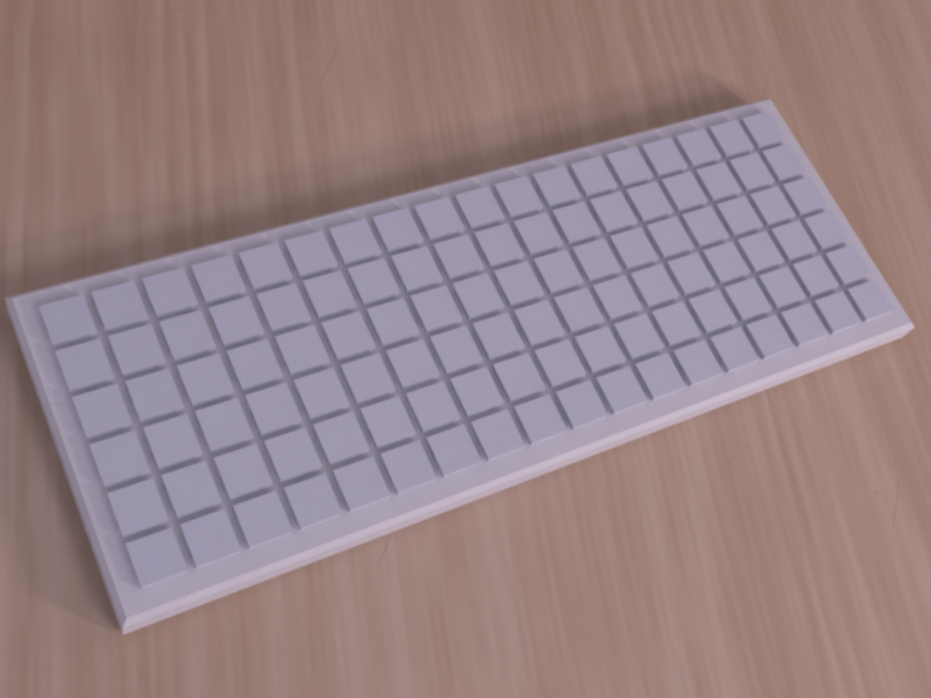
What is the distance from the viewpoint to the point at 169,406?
434 mm

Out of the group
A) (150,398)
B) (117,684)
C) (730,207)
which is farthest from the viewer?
(730,207)

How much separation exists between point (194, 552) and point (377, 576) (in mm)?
69

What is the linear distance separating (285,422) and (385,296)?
0.07 meters

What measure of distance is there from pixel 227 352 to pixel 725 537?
0.685 feet

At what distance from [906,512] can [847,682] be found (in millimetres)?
82

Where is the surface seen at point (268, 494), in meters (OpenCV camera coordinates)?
(-0.069, 0.051, 0.428)

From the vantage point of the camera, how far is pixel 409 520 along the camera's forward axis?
17.51 inches

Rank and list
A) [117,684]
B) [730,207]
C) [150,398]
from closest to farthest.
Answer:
1. [117,684]
2. [150,398]
3. [730,207]

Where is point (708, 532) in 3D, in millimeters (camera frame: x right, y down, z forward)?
(97, 73, 484)

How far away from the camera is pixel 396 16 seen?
1.848ft

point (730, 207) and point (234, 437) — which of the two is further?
point (730, 207)

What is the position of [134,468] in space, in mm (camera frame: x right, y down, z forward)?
(-115, 41, 421)

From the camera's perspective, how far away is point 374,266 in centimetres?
48.1

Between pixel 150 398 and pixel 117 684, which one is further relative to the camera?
pixel 150 398

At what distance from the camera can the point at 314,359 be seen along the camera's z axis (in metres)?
0.46

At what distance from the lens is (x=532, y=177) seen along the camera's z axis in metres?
0.52

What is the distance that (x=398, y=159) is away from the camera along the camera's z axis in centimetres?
52.8

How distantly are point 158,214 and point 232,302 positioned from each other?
58mm

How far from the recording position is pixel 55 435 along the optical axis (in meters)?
0.42

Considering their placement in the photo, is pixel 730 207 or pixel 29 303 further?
pixel 730 207

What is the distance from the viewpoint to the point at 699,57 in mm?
600

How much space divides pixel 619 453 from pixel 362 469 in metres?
0.11
